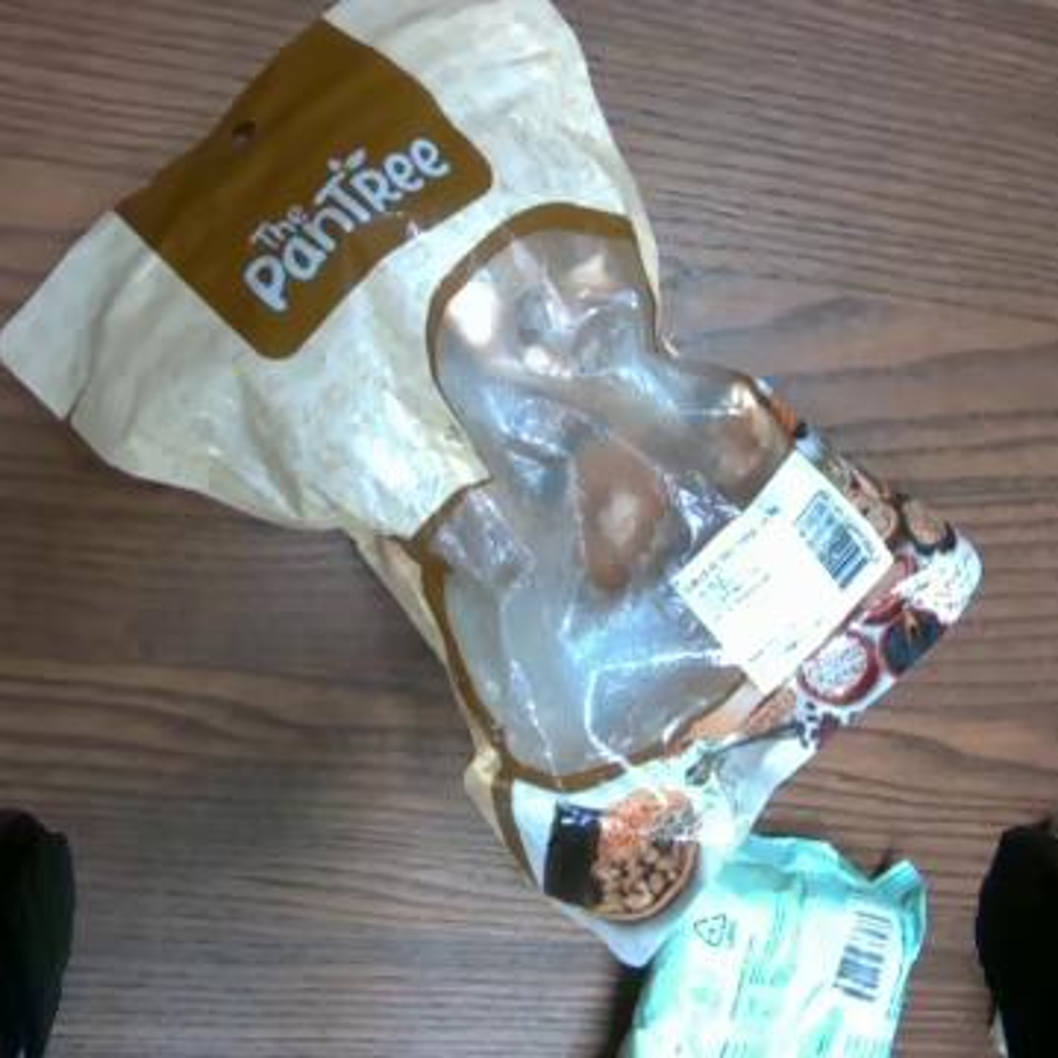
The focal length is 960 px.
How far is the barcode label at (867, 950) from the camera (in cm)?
25.9
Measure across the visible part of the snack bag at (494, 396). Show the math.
Physical size ≈ 21.0 cm
Edges: (217, 127), (835, 727)
Size in the image = √((835 - 217)² + (727 - 127)²) = 861 px
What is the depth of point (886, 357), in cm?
27.5
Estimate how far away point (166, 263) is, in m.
0.21
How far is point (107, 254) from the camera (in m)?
0.22
